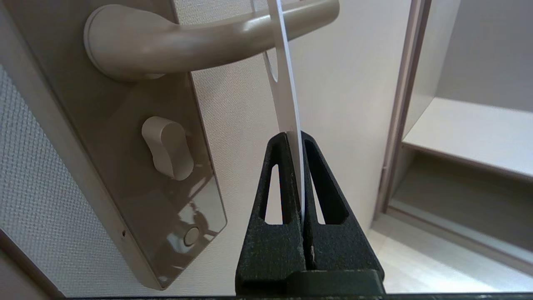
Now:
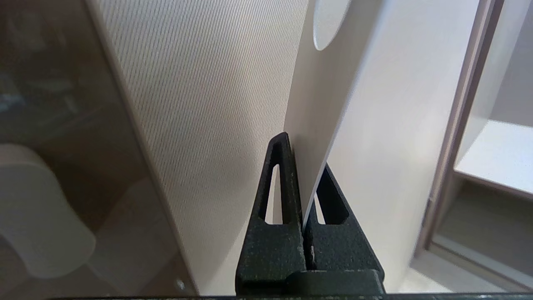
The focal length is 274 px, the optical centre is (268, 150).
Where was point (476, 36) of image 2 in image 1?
[413, 26]
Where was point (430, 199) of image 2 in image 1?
[384, 168]
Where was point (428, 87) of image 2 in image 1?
[369, 71]
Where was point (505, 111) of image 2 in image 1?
[447, 89]
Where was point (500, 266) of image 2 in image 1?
[442, 221]
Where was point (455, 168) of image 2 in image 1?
[404, 139]
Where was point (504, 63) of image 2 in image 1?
[444, 47]
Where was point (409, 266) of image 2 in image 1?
[370, 227]
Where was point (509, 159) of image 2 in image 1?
[447, 131]
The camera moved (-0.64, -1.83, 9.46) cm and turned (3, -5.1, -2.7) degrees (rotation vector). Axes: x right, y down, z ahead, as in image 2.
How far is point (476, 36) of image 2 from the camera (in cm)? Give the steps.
Same point in image 1: (413, 26)
Lens distortion: small
With the camera's turn undone = (413, 26) rotated by (-3, 5.1, 2.7) degrees = (448, 44)
Shift in x = 448 - 476 = -28 px
Pixels from centre = 448 - 268 = 180 px
Depth = (focal length · move right - pixels from centre · move ahead) / shift = (274 · (-0.64) - 180 · 9.46) / (-28) = (-175.36 - 1702.8) / (-28) = -1878.16 / (-28) = 67.1 cm
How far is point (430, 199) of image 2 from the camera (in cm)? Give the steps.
Same point in image 1: (384, 168)
Lens distortion: small
With the camera's turn undone = (384, 168) rotated by (-3, 5.1, 2.7) degrees = (413, 190)
Shift in x = 413 - 430 = -17 px
Pixels from centre = 413 - 268 = 145 px
Depth = (focal length · move right - pixels from centre · move ahead) / shift = (274 · (-0.64) - 145 · 9.46) / (-17) = (-175.36 - 1371.7) / (-17) = -1547.06 / (-17) = 91.0 cm
